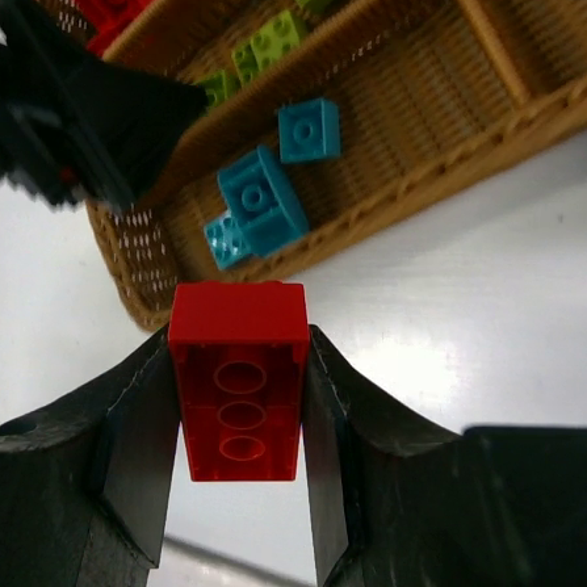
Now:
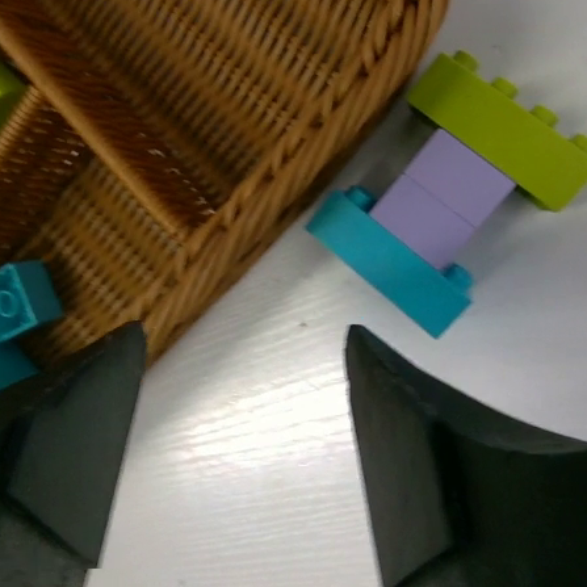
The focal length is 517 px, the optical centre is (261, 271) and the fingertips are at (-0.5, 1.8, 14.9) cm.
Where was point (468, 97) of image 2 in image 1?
out of view
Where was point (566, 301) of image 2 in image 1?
out of view
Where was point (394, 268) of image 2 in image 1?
out of view
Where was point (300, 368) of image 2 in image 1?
[535, 256]
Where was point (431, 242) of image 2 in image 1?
out of view
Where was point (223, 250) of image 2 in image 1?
[558, 122]
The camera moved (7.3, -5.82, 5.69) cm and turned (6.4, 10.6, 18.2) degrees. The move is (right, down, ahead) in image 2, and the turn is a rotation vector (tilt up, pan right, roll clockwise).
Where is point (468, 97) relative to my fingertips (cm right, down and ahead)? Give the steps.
Same point in image 1: out of view, so can't triangulate
Depth by eye ≈ 17.1 cm
Right of the camera = (x - centre x) · depth / focal length = (468 - 261) · 17.1 / 517 = 6.8 cm
Down from the camera = (y - centre y) · depth / focal length = (97 - 271) · 17.1 / 517 = -5.8 cm
Offset = (right, down, depth) - fingertips = (6.8, -5.8, 17.1) - (-0.5, 1.8, 14.9) = (7.3, -7.6, 2.2) cm
Between the fingers? no
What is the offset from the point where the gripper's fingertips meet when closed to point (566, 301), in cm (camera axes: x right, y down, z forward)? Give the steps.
Same point in image 1: out of view, so can't triangulate
Depth by eye ≈ 19.5 cm
Right of the camera = (x - centre x) · depth / focal length = (566 - 261) · 19.5 / 517 = 11.5 cm
Down from the camera = (y - centre y) · depth / focal length = (301 - 271) · 19.5 / 517 = 1.1 cm
Offset = (right, down, depth) - fingertips = (11.5, 1.1, 19.5) - (-0.5, 1.8, 14.9) = (12.0, -0.7, 4.6) cm
Between the fingers? no
